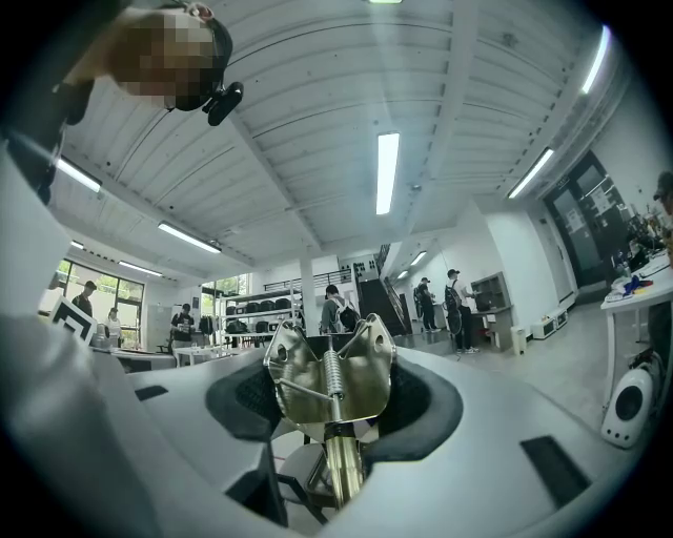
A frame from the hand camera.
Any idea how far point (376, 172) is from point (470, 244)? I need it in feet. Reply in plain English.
The 3D distance between point (376, 172) and point (470, 244) comes to 9.1 ft.
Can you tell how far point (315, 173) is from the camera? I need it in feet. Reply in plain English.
The distance from the camera to point (315, 173) is 6.1 ft.
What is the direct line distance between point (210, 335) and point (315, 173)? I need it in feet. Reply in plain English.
The straight-line distance between point (210, 335) and point (315, 173) is 24.2 ft.
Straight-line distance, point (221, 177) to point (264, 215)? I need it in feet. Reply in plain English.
In the real scene, point (221, 177) and point (264, 215) are separated by 3.1 ft, point to point.
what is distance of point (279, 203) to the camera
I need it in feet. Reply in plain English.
The camera is separated from point (279, 203) by 7.4 ft.
